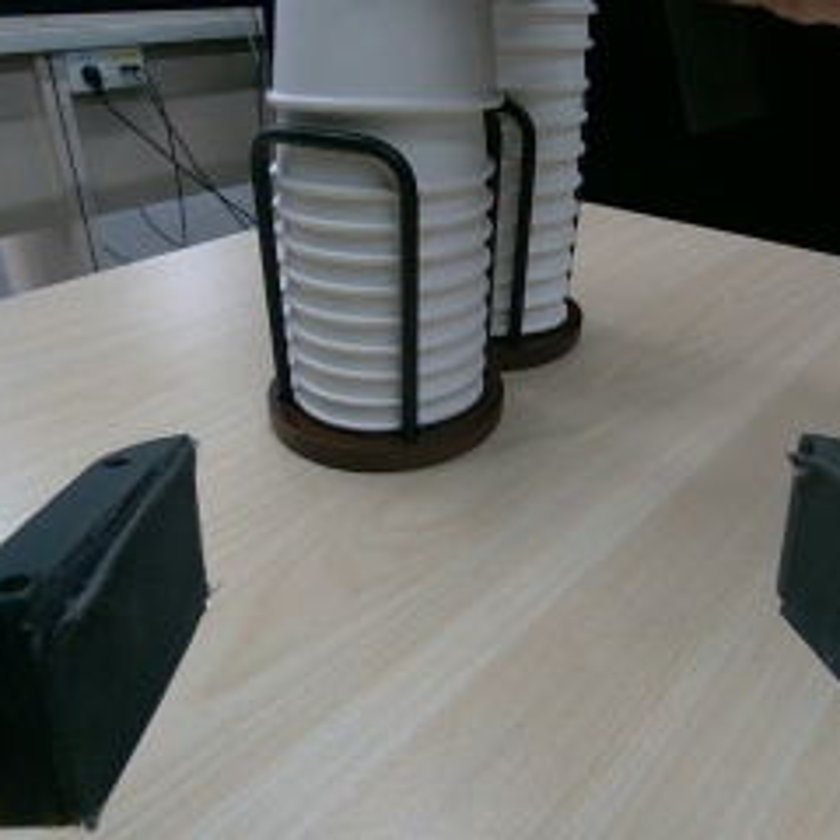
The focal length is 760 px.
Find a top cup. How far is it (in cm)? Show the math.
Pixel: (390, 57)
Opposite edges: (274, 57), (491, 57)
Apparent span = 491 − 274 = 217 px
Physical span ≈ 7.4 cm
Distance from the camera = focal length × physical span ÷ apparent span = 760 × 7.4 ÷ 217 = 25.9 cm
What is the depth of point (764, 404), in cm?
35.0
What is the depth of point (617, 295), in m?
0.464
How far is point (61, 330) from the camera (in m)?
0.420
